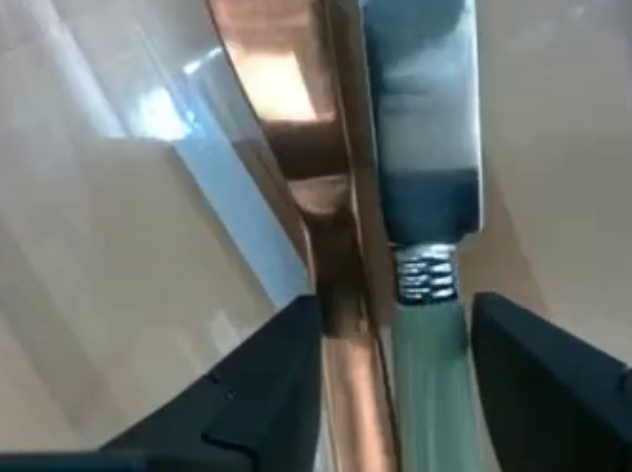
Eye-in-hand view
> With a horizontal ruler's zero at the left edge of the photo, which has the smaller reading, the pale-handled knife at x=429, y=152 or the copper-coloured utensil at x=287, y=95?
the copper-coloured utensil
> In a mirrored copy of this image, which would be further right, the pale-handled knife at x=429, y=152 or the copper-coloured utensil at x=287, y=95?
the copper-coloured utensil
